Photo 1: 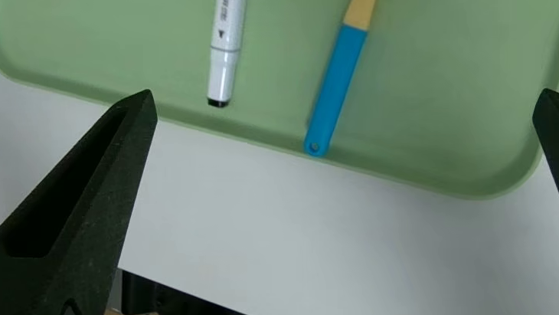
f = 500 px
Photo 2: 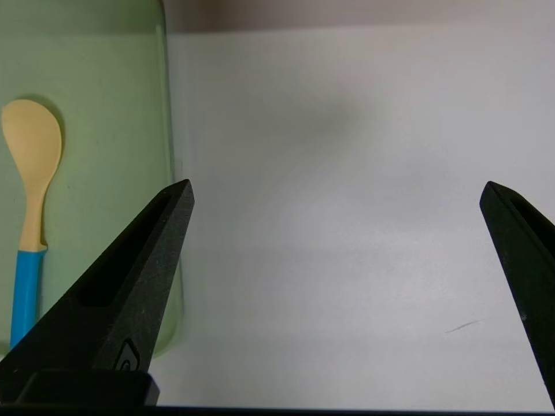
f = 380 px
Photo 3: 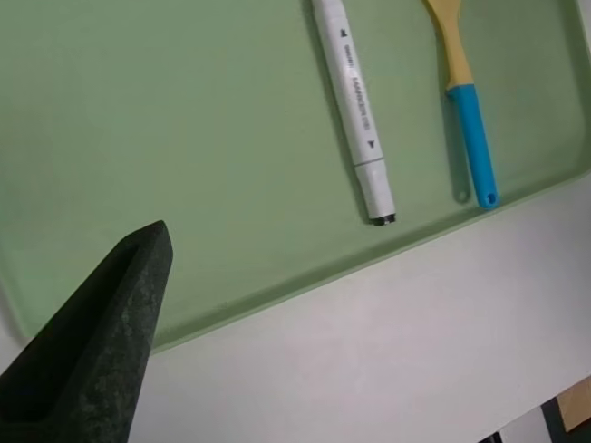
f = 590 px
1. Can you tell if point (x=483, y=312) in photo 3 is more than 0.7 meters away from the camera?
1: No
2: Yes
1
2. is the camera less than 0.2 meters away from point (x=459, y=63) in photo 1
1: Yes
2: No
2
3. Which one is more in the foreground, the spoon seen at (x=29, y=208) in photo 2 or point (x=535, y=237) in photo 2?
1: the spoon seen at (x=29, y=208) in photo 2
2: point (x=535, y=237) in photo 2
2
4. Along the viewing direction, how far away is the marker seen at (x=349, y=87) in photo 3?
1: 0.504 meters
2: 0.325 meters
2
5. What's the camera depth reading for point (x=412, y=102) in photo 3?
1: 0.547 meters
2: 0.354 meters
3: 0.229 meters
2
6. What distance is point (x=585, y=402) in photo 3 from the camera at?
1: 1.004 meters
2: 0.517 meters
2
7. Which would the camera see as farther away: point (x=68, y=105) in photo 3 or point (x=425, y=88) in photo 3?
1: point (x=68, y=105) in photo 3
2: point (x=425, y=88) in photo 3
2
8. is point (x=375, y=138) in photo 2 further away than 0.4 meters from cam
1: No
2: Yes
1
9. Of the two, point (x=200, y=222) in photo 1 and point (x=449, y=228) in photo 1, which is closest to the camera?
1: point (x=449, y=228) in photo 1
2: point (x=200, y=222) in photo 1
1
